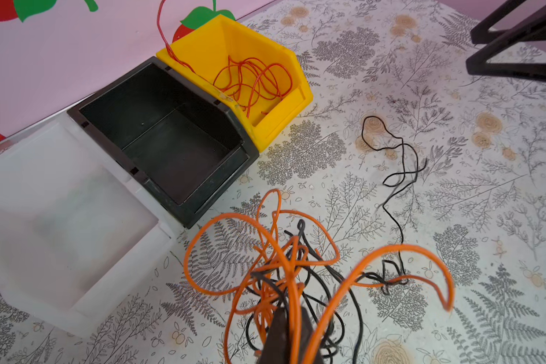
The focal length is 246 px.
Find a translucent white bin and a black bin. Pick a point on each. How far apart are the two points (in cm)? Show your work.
Translucent white bin: pixel (65, 215), depth ≈ 30.1 cm
Black bin: pixel (213, 191), depth ≈ 28.5 cm
Gap in the image plane ≈ 18.9 cm
Depth gap = 30.1 - 28.5 = 1.6 cm
Distance = √(gap in the image plane² + depth gap²) = √(18.9² + 1.6²) = 19.0 cm
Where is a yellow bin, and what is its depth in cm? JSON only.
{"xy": [277, 119], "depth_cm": 33.2}
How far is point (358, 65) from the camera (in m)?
0.44
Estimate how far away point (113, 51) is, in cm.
41.2
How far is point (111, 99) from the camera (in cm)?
30.2
